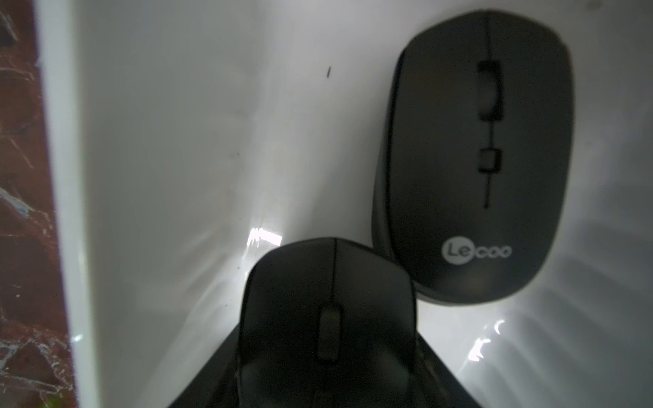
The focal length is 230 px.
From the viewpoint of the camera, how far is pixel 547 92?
68mm

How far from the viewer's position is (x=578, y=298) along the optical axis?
0.297 feet

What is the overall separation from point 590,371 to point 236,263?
0.15 meters

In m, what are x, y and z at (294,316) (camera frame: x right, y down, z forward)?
(-0.009, 0.033, 0.072)

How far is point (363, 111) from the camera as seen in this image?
0.09m

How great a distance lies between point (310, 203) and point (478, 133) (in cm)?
6.7

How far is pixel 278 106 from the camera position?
0.09m

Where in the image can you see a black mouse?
[327, 318]

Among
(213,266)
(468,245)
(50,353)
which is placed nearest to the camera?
(468,245)

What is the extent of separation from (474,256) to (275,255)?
0.07 metres

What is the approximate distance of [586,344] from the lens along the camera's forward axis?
85 mm

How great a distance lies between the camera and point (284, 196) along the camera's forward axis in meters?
0.11

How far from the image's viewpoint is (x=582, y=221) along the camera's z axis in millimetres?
91

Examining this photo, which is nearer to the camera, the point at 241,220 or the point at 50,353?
the point at 241,220

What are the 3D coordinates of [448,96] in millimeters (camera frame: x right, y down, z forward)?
(39, -31, 71)

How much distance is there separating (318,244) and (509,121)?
0.223 ft

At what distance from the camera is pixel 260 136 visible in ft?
0.32

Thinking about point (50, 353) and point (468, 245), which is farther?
point (50, 353)
